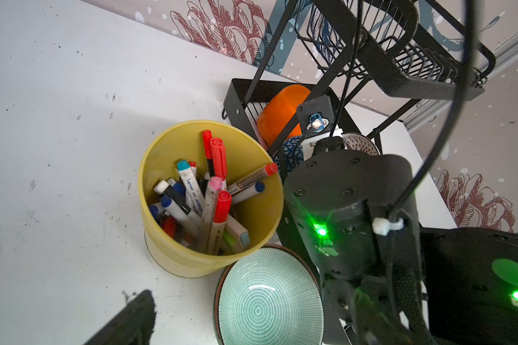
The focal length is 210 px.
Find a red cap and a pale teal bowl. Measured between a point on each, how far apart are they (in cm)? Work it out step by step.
Red cap: pixel (225, 198), depth ≈ 17.2 cm
Pale teal bowl: pixel (270, 305), depth ≈ 24.7 cm
Difference in the image plane ≈ 13.2 cm
Depth difference = 24.7 - 17.2 = 7.5 cm
Straight-line distance = √(difference in the image plane² + depth difference²) = √(13.2² + 7.5²) = 15.2 cm
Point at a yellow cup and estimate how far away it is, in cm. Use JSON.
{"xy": [178, 143], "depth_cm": 18.9}
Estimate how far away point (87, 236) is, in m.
0.242
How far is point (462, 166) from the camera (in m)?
0.651
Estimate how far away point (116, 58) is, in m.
0.376
